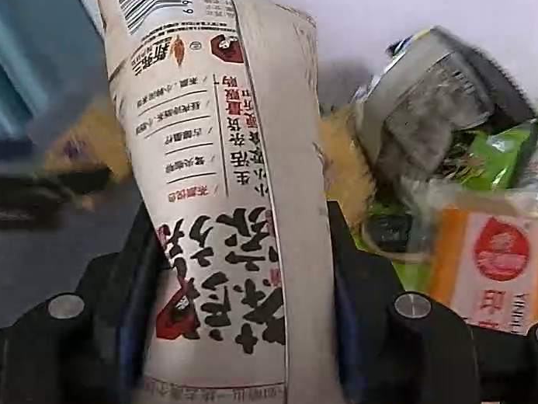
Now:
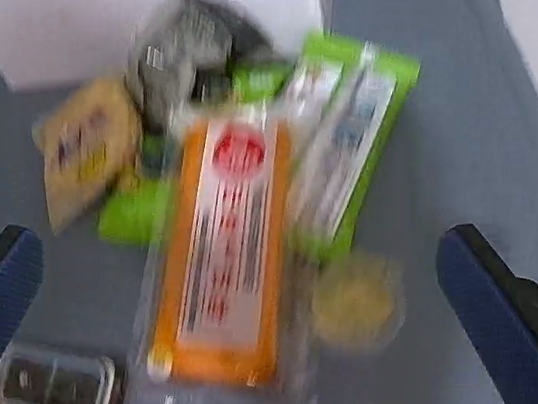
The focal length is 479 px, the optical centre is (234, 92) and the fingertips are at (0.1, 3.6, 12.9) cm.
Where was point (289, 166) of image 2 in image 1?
out of view
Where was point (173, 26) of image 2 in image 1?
[425, 78]
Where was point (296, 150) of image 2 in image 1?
out of view
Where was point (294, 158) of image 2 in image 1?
out of view
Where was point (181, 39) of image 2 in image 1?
[435, 97]
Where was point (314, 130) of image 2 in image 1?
out of view
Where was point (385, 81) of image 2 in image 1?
out of view
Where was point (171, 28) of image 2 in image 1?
[423, 81]
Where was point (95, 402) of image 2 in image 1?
out of view
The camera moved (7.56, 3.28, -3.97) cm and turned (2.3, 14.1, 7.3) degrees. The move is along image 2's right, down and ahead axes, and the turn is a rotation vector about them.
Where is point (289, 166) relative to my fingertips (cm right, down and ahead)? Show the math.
Same point in image 1: out of view, so can't triangulate
Depth ~ 23.1 cm
Right of the camera = (x - centre x) * depth / focal length = (289 - 234) * 23.1 / 479 = 2.7 cm
Down from the camera = (y - centre y) * depth / focal length = (166 - 92) * 23.1 / 479 = 3.6 cm
Offset = (right, down, depth) - fingertips = (2.7, 3.6, 23.1) - (0.1, 3.6, 12.9) = (2.6, 0.0, 10.2) cm
Between the fingers? no
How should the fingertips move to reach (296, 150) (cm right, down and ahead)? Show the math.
Same point in image 1: out of view, so can't triangulate
Depth ~ 26.2 cm
Right of the camera = (x - centre x) * depth / focal length = (296 - 234) * 26.2 / 479 = 3.4 cm
Down from the camera = (y - centre y) * depth / focal length = (150 - 92) * 26.2 / 479 = 3.2 cm
Offset = (right, down, depth) - fingertips = (3.4, 3.2, 26.2) - (0.1, 3.6, 12.9) = (3.3, -0.4, 13.3) cm
Between the fingers? no
